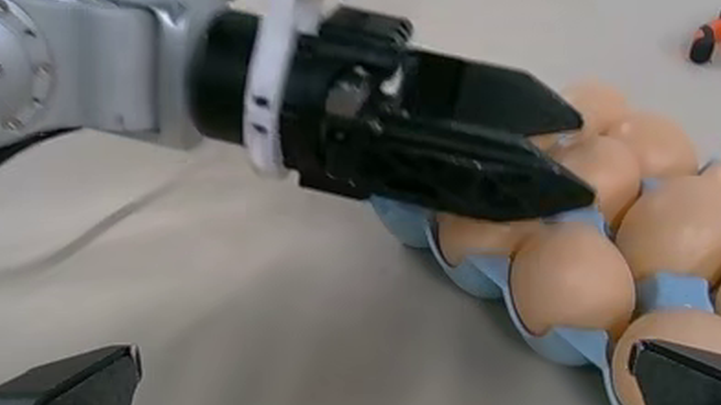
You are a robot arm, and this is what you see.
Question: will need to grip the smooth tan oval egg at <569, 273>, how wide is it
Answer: 4.0 cm

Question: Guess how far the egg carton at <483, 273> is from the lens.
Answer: 26.5 cm

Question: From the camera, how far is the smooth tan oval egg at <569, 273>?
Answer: 24.2 cm

